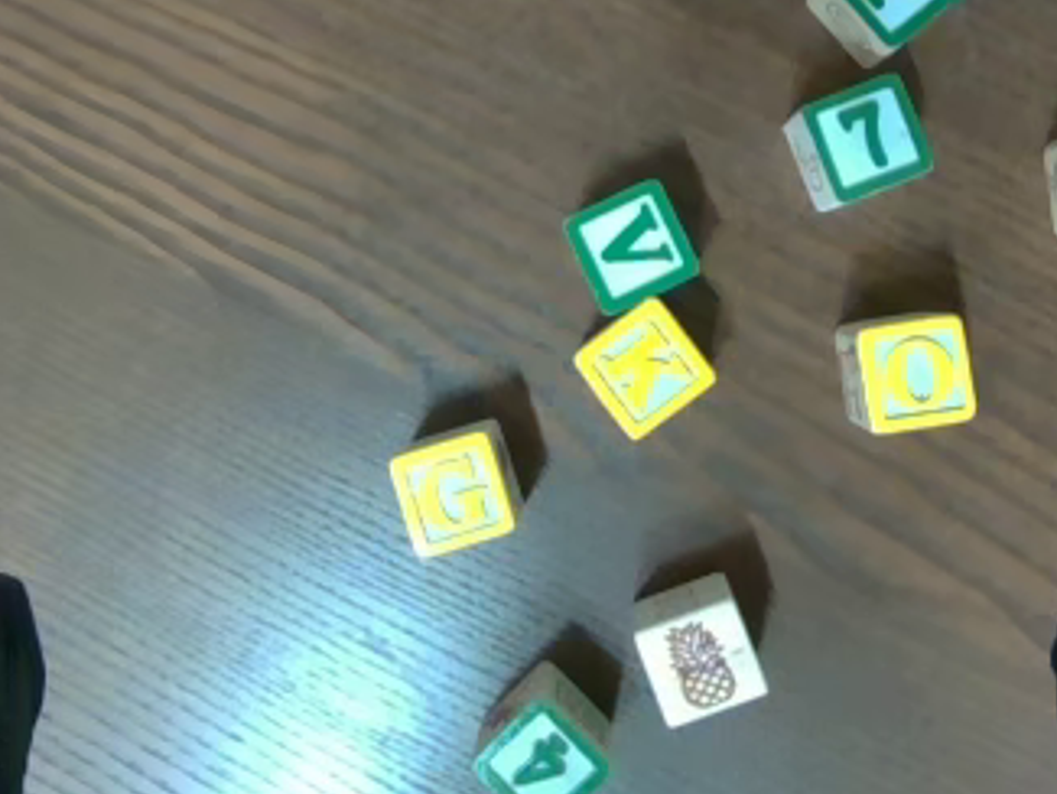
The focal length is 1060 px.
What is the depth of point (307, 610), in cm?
33.5
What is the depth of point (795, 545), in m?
0.325
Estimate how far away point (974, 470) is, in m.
0.322
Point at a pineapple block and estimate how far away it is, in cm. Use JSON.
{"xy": [694, 649], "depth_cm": 29.7}
